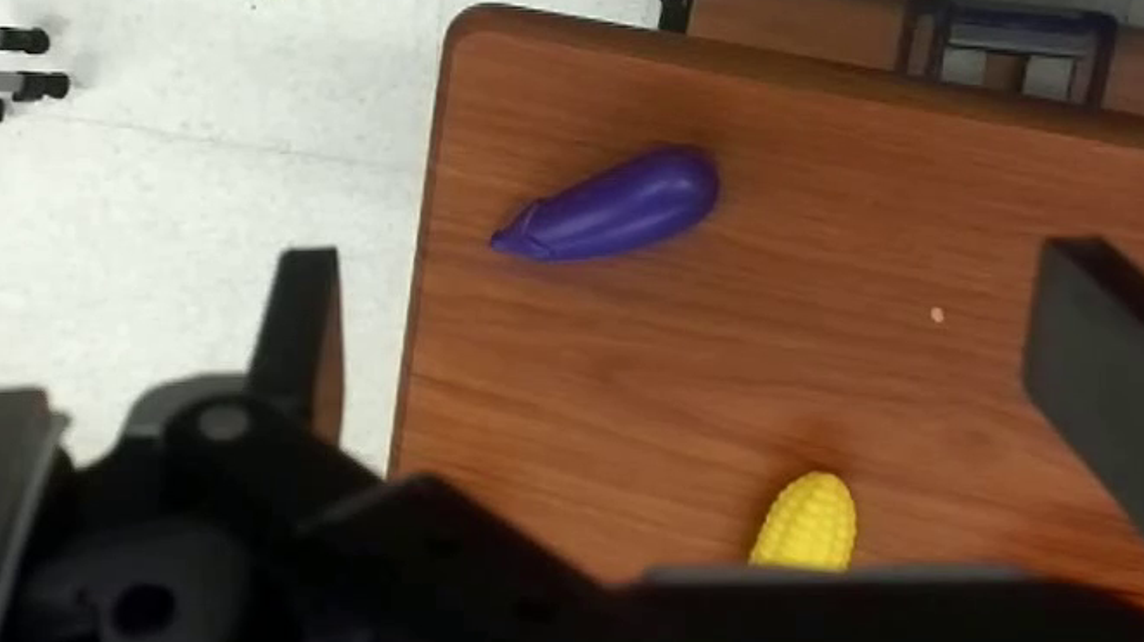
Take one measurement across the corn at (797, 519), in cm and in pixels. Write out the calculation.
Actual span ~ 3.3 cm
Edges: (764, 517), (858, 523)
Span in the image = sqrt((858 - 764)**2 + (523 - 517)**2) = 94 px
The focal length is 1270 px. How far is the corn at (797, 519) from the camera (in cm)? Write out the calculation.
Depth = focal length * actual span / span in the image = 1270 * 3.3 / 94 = 44.6 cm
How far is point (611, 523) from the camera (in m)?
0.52
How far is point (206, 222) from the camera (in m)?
1.45
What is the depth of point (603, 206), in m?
0.46
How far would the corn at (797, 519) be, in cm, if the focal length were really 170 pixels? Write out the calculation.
Depth = focal length * actual span / span in the image = 170 * 3.3 / 94 = 6.0 cm
